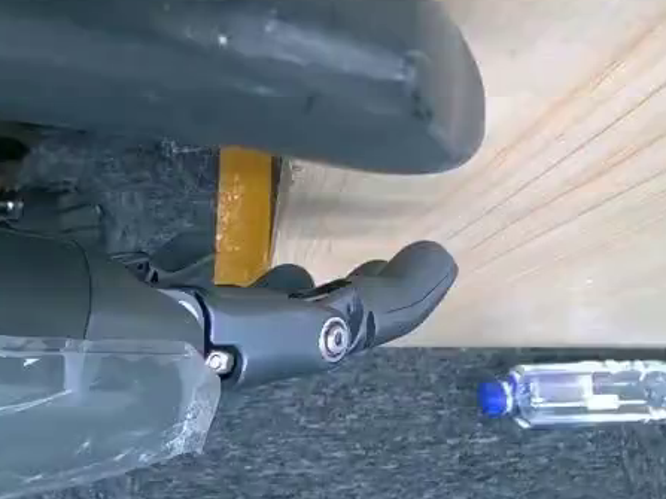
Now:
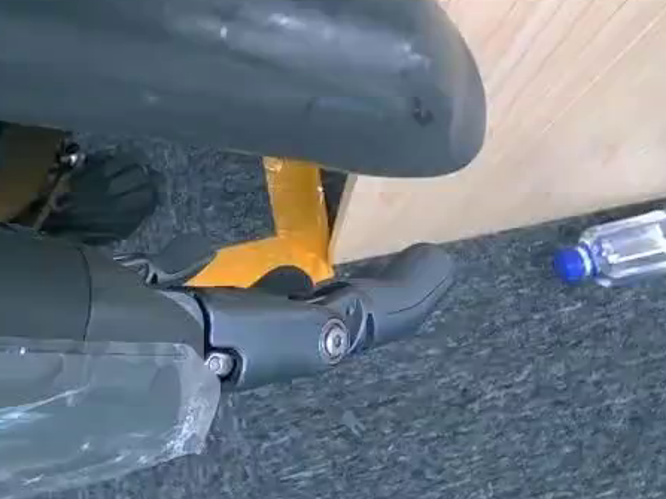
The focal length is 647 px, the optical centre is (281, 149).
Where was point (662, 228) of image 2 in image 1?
[592, 380]
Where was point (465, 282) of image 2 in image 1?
[387, 391]
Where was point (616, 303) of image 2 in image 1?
[532, 444]
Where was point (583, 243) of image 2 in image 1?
[511, 377]
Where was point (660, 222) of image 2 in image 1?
[591, 374]
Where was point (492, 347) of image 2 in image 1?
[399, 464]
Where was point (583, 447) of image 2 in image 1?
out of view
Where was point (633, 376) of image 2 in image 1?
out of view
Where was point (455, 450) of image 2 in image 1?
out of view
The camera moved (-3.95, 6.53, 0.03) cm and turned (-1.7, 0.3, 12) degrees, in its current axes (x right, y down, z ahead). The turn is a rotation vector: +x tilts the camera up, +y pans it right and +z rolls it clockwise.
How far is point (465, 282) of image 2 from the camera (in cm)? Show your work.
In image 1: (387, 391)
Lens distortion: small
With the camera's turn undone = (387, 391) rotated by (1.7, -0.3, -12) degrees = (428, 343)
Shift in y = 343 - 282 = 61 px
Pixels from centre = 343 - 149 = 194 px
Depth = (focal length · move down - pixels from centre · move ahead) / shift = (647 · 6.53 - 194 · 0.03) / 61 = (4224.91 - 5.82) / 61 = 4219.09 / 61 = 69.2 cm
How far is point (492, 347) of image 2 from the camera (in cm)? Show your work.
In image 1: (399, 464)
Lens distortion: small
With the camera's turn undone = (399, 464) rotated by (1.7, -0.3, -12) degrees = (454, 410)
Shift in y = 410 - 347 = 63 px
Pixels from centre = 410 - 149 = 261 px
Depth = (focal length · move down - pixels from centre · move ahead) / shift = (647 · 6.53 - 261 · 0.03) / 63 = (4224.91 - 7.83) / 63 = 4217.08 / 63 = 66.9 cm
